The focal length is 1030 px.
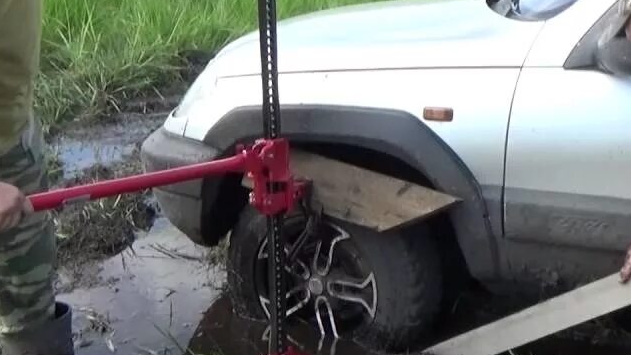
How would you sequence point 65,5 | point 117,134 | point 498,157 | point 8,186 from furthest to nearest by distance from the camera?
point 65,5
point 117,134
point 498,157
point 8,186

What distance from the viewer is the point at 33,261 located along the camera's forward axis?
3.14 metres

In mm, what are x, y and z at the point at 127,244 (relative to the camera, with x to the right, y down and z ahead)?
(-785, 285, 4455)

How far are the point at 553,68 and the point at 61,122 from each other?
3.45 meters

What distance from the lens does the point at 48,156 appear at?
5073 millimetres

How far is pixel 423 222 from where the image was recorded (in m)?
3.23

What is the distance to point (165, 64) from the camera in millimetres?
6157

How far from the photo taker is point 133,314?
3904mm

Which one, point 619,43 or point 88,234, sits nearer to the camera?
point 619,43

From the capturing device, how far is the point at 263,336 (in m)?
3.67

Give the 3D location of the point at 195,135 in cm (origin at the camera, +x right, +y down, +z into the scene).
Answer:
(-39, -14, 343)

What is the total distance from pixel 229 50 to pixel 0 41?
43.6 inches

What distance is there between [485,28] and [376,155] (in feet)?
1.72

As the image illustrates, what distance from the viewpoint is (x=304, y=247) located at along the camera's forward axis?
11.2ft

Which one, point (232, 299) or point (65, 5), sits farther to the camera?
point (65, 5)

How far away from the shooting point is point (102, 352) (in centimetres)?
365

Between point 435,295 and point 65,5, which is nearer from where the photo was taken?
point 435,295

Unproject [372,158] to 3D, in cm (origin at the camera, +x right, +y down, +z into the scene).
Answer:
(18, -6, 328)

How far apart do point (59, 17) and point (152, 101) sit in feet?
3.15

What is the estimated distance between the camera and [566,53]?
2.83 m

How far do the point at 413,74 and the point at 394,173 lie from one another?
0.37m

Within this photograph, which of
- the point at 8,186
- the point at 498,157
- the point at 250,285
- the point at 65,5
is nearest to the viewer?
the point at 8,186

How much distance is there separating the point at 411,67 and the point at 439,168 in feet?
1.04
